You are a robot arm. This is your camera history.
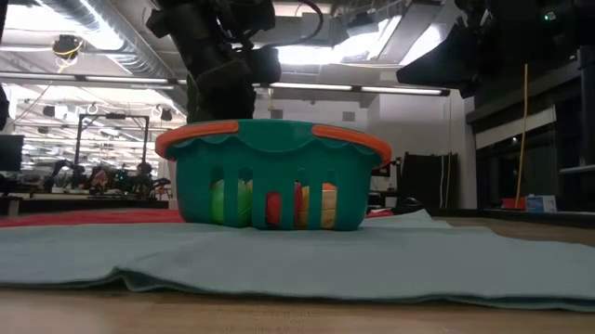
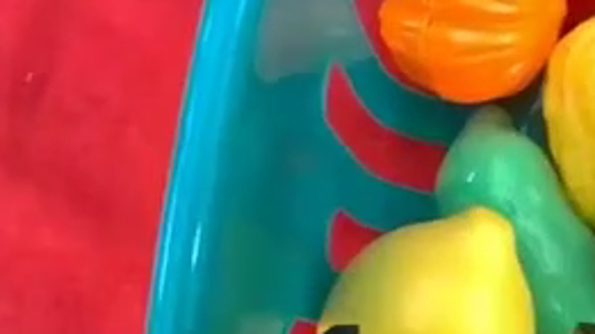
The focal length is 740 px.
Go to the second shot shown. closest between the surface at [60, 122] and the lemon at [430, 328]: lemon at [430, 328]
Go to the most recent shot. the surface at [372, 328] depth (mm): 134
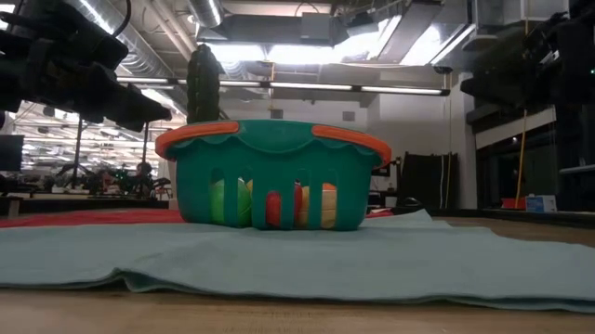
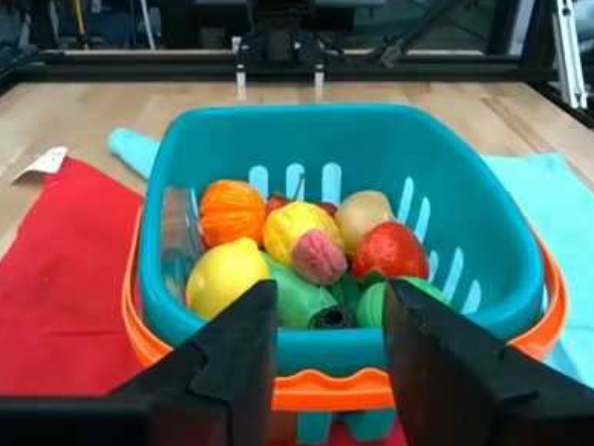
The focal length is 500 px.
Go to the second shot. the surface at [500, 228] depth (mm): 136
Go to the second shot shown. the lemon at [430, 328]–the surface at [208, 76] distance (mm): 61
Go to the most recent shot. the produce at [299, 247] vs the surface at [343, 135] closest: produce at [299, 247]
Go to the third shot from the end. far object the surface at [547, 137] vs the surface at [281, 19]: surface at [547, 137]
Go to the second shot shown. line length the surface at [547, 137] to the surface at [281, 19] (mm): 75
